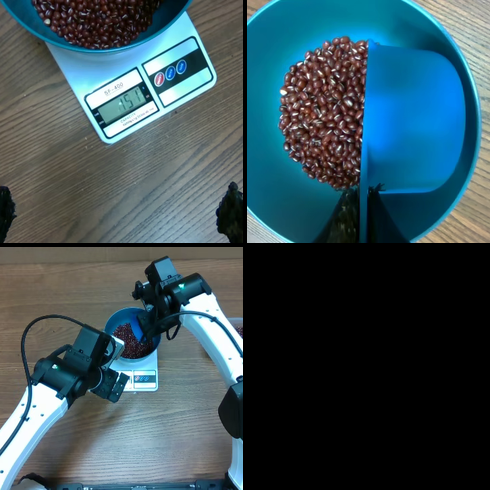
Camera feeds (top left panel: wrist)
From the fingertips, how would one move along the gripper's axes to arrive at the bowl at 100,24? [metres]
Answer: Left: 0.02 metres, up: 0.06 metres and forward: 0.15 metres.
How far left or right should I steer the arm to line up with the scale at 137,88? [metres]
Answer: Right: 0.02 metres.
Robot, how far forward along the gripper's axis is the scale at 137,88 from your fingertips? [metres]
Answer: 0.16 metres.
